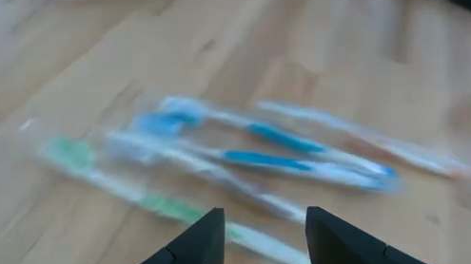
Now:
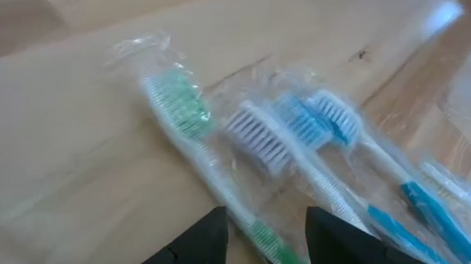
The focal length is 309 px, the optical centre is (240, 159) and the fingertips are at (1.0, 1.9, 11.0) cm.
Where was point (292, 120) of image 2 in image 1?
[150, 125]
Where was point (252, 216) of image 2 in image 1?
[141, 193]
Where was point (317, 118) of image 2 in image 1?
[168, 118]
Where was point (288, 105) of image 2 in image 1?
[144, 120]
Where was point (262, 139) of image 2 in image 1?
[130, 148]
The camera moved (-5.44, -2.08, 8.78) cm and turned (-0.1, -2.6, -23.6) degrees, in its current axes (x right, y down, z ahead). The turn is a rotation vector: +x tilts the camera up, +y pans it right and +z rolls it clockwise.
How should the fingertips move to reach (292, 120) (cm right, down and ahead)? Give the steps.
Match in image 1: (150, 125)
Lens distortion: small
Without the rotation = (150, 125) rotated by (0.1, 2.6, 23.6) degrees = (186, 95)
Parallax in x = 186 - 292 = -106 px
Pixels from centre = 186 - 240 = -54 px
Depth = (focal length * move right - pixels from centre * move ahead) / parallax = (309 * (-5.44) - (-54) * 8.78) / (-106) = (-1680.96 - (-474.12)) / (-106) = -1206.84 / (-106) = 11.4 cm
Right of the camera = (x - centre x) * depth / focal length = (292 - 240) * 11.4 / 309 = 1.9 cm
Down from the camera = (y - centre y) * depth / focal length = (120 - 159) * 11.4 / 309 = -1.4 cm
From the fingertips = (right, down, depth) - fingertips = (1.9, -1.4, 11.4) - (1.0, 1.9, 11.0) = (0.9, -3.3, 0.4) cm
Between the fingers? no
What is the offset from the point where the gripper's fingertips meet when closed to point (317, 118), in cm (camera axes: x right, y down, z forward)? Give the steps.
Match in image 1: (168, 118)
Lens distortion: small
Without the rotation = (168, 118) rotated by (0.1, 2.6, 23.6) degrees = (205, 95)
Parallax in x = 205 - 317 = -112 px
Pixels from centre = 205 - 240 = -35 px
Depth = (focal length * move right - pixels from centre * move ahead) / parallax = (309 * (-5.44) - (-35) * 8.78) / (-112) = (-1680.96 - (-307.3)) / (-112) = -1373.66 / (-112) = 12.3 cm
Right of the camera = (x - centre x) * depth / focal length = (317 - 240) * 12.3 / 309 = 3.1 cm
Down from the camera = (y - centre y) * depth / focal length = (118 - 159) * 12.3 / 309 = -1.6 cm
From the fingertips = (right, down, depth) - fingertips = (3.1, -1.6, 12.3) - (1.0, 1.9, 11.0) = (2.1, -3.5, 1.3) cm
Between the fingers? no
